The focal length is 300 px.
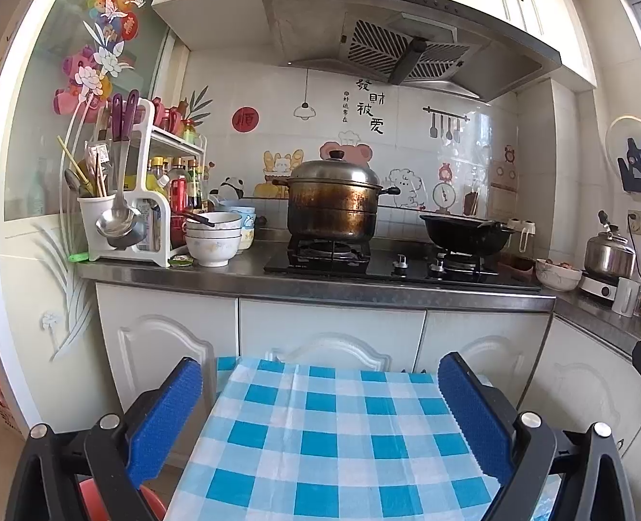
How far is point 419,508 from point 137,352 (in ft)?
2.32

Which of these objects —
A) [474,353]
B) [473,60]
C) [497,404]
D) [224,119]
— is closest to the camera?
[497,404]

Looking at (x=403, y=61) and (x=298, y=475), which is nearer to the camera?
(x=298, y=475)

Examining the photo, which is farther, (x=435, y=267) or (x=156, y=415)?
(x=435, y=267)

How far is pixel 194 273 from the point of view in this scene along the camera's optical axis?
568mm

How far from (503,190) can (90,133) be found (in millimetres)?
1512

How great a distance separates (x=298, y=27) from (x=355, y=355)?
95.3 cm

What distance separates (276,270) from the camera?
0.61m

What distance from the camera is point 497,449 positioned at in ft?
0.20

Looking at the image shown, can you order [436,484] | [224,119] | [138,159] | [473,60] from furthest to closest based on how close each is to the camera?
[224,119] → [473,60] → [138,159] → [436,484]

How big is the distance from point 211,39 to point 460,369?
1304mm

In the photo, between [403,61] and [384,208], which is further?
[384,208]

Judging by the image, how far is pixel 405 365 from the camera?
25.22 inches

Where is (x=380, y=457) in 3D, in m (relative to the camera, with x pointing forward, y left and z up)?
(0.371, -0.093, -0.301)

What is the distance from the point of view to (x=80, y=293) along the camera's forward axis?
0.60 metres

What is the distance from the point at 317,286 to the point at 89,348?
0.70 m

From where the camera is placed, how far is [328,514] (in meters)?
0.26

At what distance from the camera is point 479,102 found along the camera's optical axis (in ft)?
3.32

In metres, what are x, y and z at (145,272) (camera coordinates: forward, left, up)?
(0.565, 0.385, -0.023)

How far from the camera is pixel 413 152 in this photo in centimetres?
105.6

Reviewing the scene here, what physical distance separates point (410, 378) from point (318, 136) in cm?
87.6

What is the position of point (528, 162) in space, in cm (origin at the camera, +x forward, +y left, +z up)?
(98.0, -89.0, 43.4)

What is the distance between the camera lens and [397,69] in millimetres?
840
